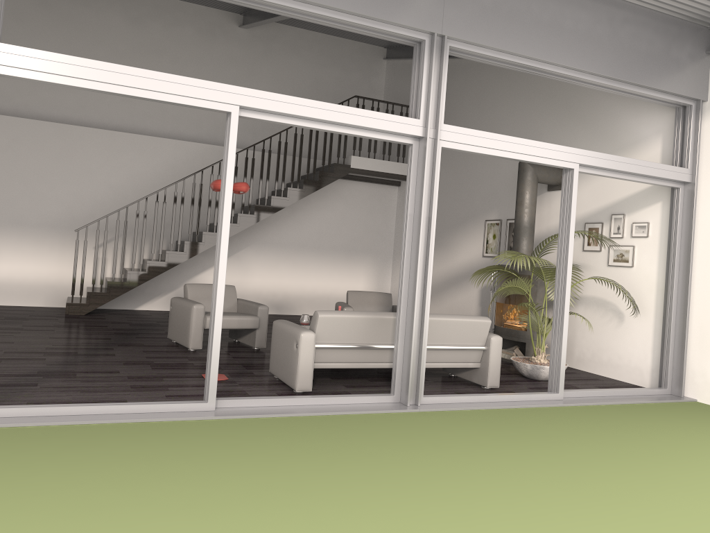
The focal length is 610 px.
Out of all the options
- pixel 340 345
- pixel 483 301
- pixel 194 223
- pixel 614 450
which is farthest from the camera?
pixel 194 223

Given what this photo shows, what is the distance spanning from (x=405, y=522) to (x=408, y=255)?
2.58 metres

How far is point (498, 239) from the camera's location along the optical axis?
937cm

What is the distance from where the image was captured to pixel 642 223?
6964mm

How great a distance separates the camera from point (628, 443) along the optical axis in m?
4.45

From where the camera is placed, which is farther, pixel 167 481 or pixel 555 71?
pixel 555 71

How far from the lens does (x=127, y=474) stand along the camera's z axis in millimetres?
3139

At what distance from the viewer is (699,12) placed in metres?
5.83

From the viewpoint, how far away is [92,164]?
10247mm

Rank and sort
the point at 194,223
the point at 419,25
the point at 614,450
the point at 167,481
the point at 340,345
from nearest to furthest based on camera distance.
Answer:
the point at 167,481, the point at 614,450, the point at 419,25, the point at 340,345, the point at 194,223

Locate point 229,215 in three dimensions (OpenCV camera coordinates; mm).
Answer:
(-906, -196, 4424)

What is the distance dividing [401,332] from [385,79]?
31.2ft

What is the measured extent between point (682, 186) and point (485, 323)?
2.60m

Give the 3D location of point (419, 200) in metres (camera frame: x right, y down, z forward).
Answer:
(0.53, -0.34, 5.05)

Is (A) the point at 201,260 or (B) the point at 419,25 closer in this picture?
(B) the point at 419,25

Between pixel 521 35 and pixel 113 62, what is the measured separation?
8484 mm

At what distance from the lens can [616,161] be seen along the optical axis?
5.92 meters

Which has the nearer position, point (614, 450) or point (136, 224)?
point (614, 450)

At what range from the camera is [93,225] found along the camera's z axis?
10260mm

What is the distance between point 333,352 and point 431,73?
2511 millimetres

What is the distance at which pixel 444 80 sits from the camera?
513cm

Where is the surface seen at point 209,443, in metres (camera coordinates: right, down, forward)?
(-0.88, 1.22, 3.72)

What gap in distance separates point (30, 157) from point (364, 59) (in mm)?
6929
